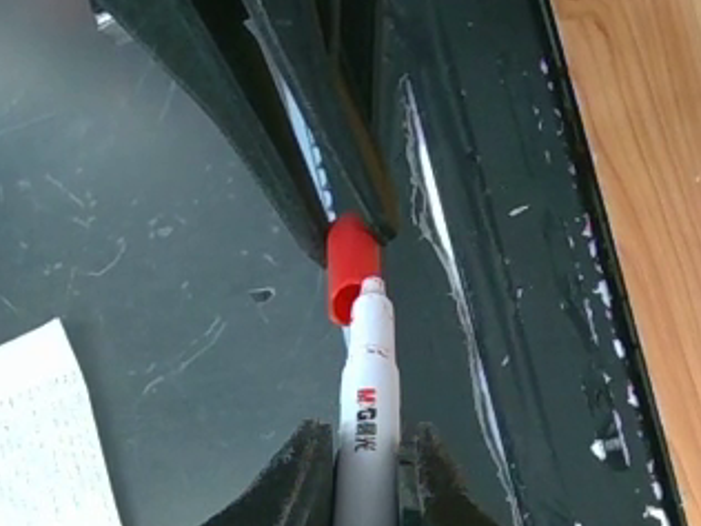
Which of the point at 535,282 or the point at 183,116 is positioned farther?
the point at 183,116

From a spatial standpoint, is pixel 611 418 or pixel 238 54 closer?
pixel 238 54

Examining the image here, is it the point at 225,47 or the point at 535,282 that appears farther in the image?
the point at 535,282

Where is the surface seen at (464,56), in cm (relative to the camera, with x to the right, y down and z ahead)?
(5.0, -8.9, 41.7)

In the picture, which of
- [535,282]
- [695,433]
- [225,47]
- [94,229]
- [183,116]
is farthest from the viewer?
[94,229]

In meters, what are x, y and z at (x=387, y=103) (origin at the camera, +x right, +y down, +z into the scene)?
(0.010, -0.040, 0.241)

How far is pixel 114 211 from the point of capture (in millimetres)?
536

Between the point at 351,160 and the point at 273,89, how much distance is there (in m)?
0.03

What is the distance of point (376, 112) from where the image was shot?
232 millimetres

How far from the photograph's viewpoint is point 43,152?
1.868 feet

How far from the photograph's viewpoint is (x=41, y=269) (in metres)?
0.57

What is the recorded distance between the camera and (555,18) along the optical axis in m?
0.39

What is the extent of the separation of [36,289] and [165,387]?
116 millimetres

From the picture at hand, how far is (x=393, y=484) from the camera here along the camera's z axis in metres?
0.13

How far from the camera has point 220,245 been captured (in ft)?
1.61

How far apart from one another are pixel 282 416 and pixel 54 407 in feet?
0.55

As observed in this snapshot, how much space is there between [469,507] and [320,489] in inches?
0.81

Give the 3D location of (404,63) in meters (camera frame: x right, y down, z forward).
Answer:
(0.025, -0.089, 0.433)

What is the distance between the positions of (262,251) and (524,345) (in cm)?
14.6

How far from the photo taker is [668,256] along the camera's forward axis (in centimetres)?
36.6

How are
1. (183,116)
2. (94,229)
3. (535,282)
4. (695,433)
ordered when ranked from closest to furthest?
(695,433)
(535,282)
(183,116)
(94,229)

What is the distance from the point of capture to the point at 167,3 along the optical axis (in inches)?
8.04

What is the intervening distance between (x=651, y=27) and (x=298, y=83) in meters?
0.22
